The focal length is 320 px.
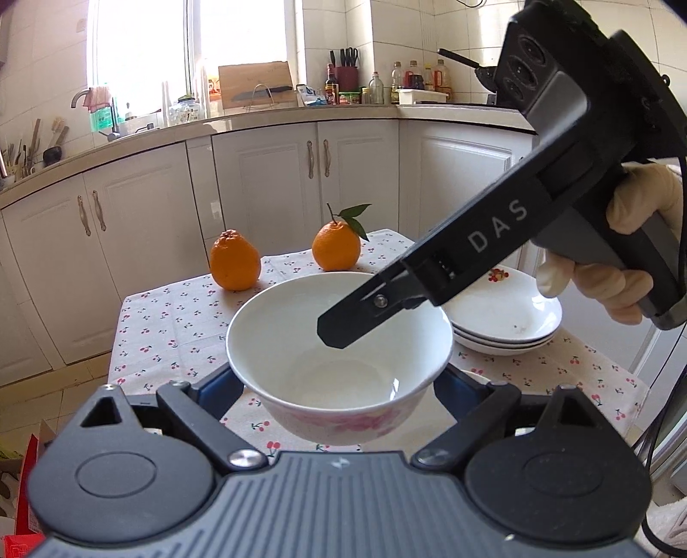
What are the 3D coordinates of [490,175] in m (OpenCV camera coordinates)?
(0.473, -0.358, 0.894)

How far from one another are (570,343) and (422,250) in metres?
0.38

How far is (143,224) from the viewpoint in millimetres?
910

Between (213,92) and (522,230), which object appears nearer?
(522,230)

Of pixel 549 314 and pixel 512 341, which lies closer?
pixel 512 341

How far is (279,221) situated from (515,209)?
1.14 m

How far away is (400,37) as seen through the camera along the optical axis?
48.04 inches

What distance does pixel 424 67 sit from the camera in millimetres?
1311

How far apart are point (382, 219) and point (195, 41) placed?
1.31 m

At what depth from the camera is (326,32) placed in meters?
1.29

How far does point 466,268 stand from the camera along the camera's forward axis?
0.09 m

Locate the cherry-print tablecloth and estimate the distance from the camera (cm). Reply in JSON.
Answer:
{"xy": [171, 326], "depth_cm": 40.8}

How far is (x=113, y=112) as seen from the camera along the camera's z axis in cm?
93.1

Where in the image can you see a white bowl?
(338,356)

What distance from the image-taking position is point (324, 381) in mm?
177

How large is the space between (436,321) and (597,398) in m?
0.28

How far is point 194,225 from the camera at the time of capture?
1.01 m

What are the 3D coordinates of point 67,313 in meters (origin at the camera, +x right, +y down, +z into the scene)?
(-1.016, 0.093, 0.862)

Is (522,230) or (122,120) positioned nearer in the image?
(522,230)
